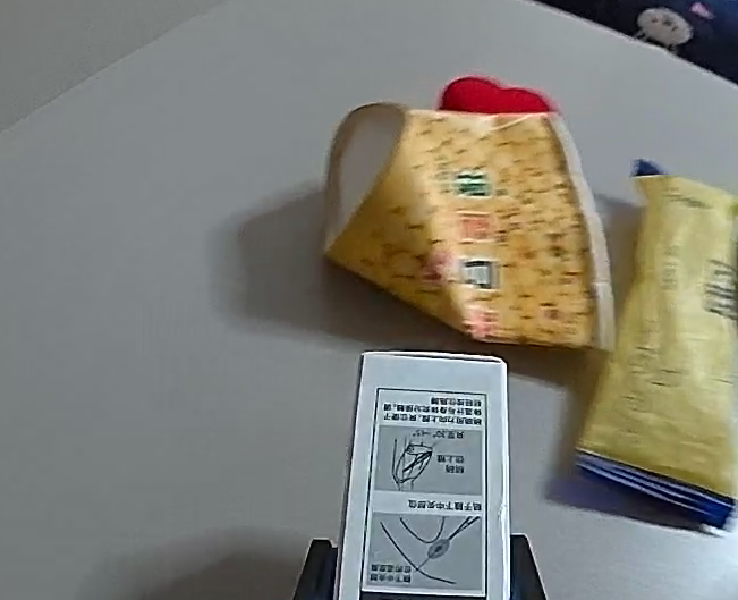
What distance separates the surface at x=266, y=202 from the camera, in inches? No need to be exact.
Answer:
10 in
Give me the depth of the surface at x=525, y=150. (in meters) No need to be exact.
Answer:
0.24 m
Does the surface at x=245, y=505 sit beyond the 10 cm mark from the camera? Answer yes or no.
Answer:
yes
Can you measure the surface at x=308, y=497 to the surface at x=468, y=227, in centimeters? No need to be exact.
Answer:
10 cm
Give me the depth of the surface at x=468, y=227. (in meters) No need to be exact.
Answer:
0.22 m
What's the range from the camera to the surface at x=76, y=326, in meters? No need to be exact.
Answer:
0.19 m
